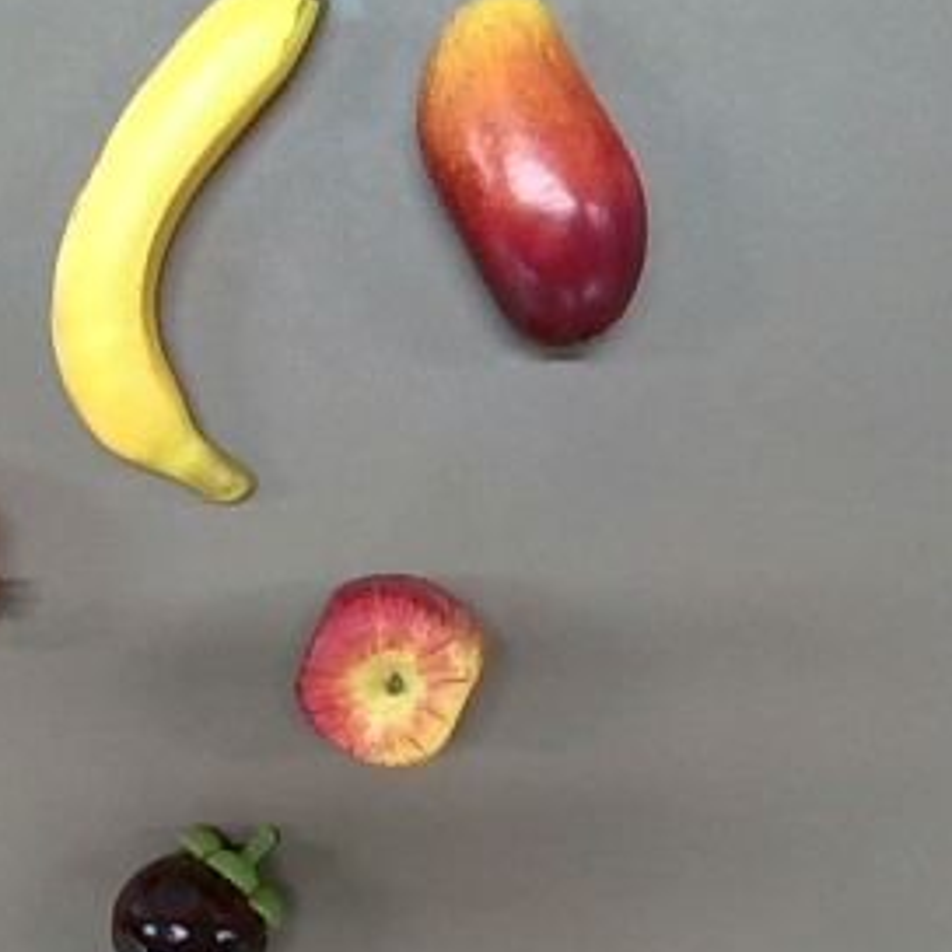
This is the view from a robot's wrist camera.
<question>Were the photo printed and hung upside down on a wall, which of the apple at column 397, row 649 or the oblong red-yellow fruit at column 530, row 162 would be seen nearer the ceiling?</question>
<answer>the apple</answer>
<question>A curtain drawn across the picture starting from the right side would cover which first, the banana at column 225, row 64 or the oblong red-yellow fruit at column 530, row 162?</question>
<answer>the oblong red-yellow fruit</answer>
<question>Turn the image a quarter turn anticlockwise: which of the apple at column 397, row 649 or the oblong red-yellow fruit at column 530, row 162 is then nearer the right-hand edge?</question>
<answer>the apple</answer>
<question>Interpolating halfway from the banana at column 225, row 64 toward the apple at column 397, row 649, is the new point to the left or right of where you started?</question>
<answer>right</answer>
